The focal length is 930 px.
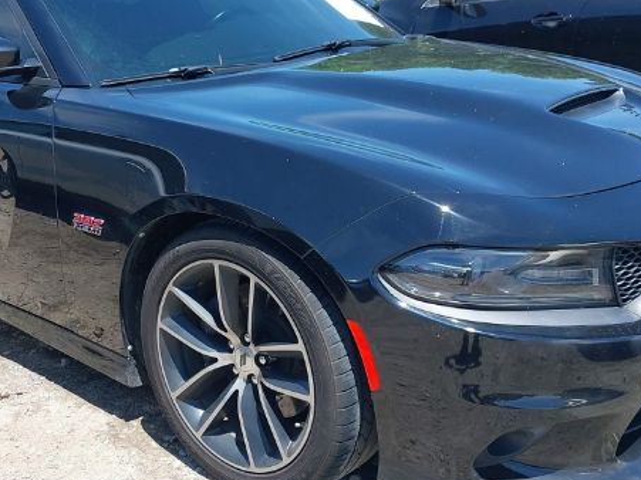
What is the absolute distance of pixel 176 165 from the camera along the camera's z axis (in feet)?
8.82

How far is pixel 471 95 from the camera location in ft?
9.60

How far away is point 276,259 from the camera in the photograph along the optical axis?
8.30ft

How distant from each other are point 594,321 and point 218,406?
1.16 meters

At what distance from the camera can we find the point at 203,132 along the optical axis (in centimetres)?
268

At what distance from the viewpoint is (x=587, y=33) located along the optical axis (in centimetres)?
588

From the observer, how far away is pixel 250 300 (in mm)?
2665

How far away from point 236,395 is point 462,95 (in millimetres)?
1155

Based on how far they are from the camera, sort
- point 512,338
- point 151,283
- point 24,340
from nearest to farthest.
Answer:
point 512,338 < point 151,283 < point 24,340

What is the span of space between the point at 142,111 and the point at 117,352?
0.82 m

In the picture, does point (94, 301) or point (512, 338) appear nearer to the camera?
point (512, 338)

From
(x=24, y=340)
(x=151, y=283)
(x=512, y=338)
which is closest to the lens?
(x=512, y=338)

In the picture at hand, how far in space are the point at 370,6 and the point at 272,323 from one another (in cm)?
220

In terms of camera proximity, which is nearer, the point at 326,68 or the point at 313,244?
the point at 313,244

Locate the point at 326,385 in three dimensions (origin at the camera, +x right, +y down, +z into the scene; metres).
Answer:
(0.01, 0.39, 2.49)

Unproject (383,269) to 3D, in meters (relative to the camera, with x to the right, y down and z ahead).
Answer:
(0.15, 0.07, 2.35)

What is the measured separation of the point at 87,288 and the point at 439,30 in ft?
13.2

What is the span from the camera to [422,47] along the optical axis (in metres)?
3.64

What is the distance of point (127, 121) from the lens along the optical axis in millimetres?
2831

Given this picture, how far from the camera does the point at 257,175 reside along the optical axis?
100.0 inches

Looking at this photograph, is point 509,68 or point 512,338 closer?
point 512,338

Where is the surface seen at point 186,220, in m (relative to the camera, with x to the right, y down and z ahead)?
(-0.40, -0.06, 2.76)

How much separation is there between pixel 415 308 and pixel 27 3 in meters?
1.81
